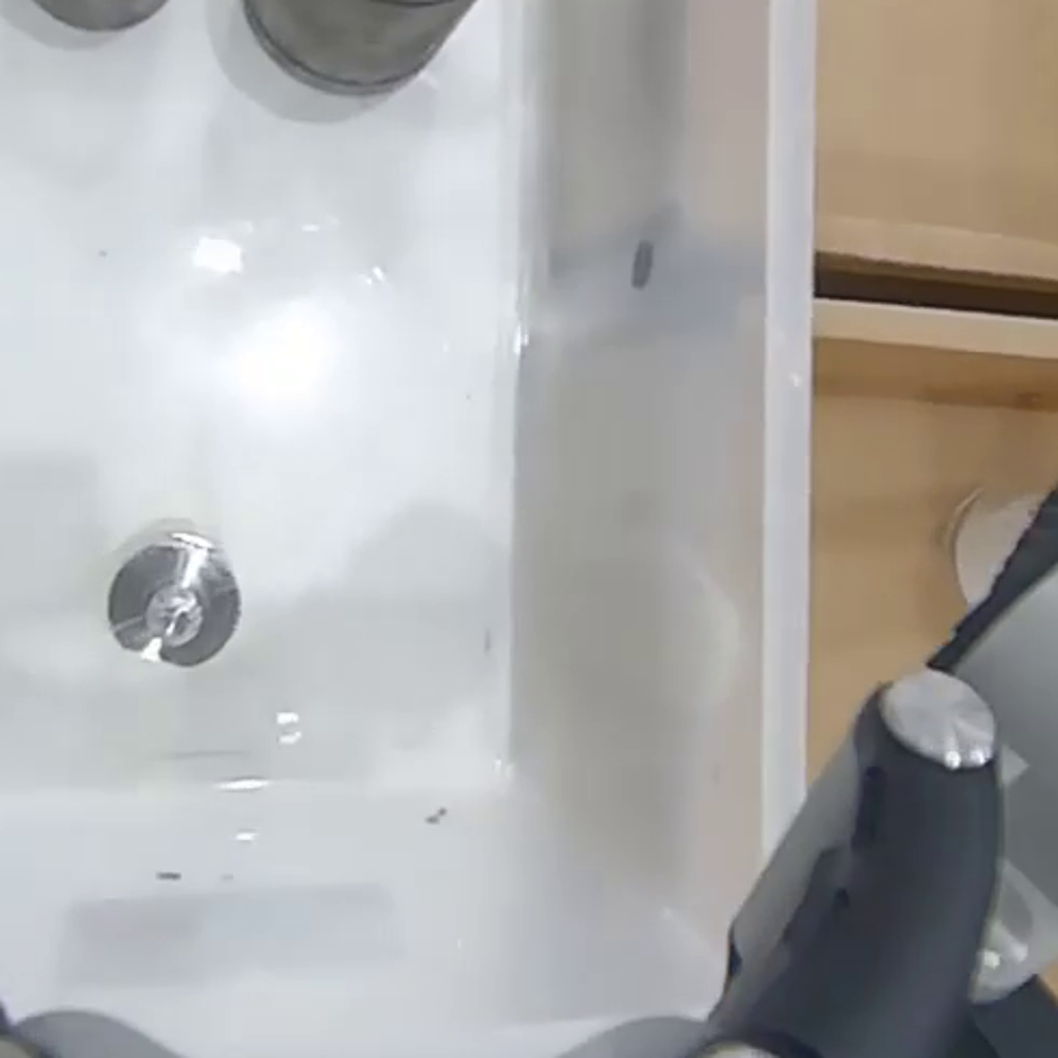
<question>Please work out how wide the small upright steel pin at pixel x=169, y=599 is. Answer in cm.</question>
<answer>2.6 centimeters.</answer>
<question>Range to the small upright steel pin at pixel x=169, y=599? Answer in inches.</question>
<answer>7.7 inches.</answer>
